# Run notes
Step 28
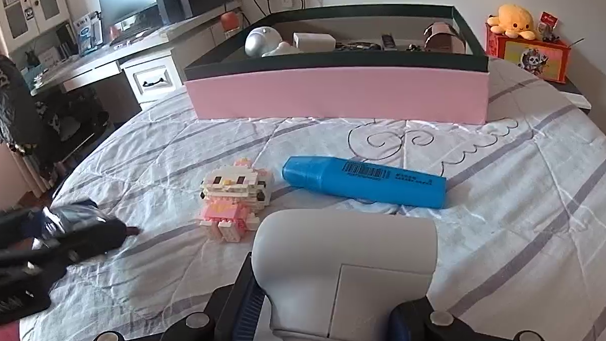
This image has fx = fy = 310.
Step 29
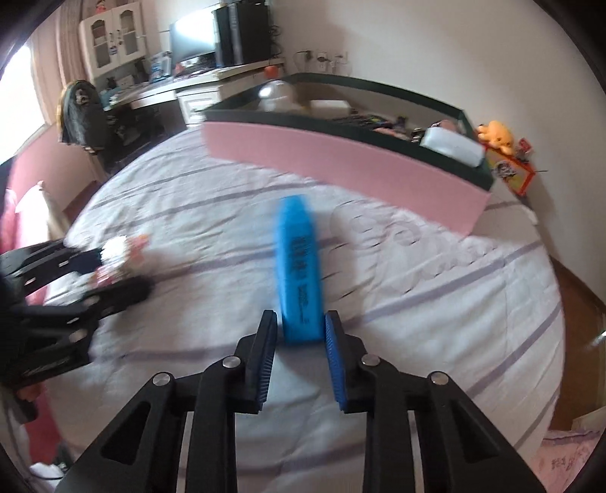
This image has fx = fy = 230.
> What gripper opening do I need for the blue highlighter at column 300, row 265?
approx. 24 millimeters
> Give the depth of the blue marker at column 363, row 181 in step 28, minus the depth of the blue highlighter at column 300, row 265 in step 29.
51 millimeters
